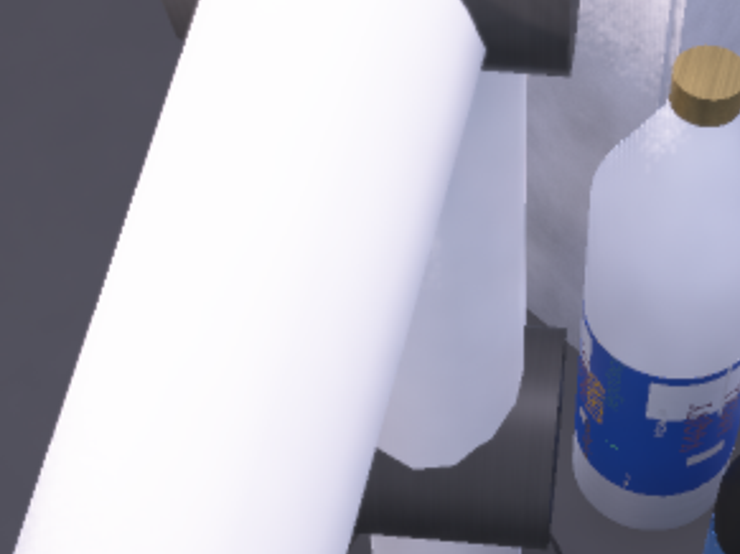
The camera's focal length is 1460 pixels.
How far are the bottle seen at x=675, y=298 and the spot at x=466, y=331 from each other (m)? Answer: 0.153
What's the camera depth reading for the spot at x=466, y=385 (m)? Answer: 0.524
Using depth, how far is the spot at x=375, y=47 from the spot at x=314, y=52 (m)? Answer: 0.014
So how far away from us is the bottle seen at x=675, y=298 in this picture (m)? Answer: 0.614
Tell me how far into the scene the spot at x=466, y=331 sits, measured from the camera. Measure in m. Answer: 0.497
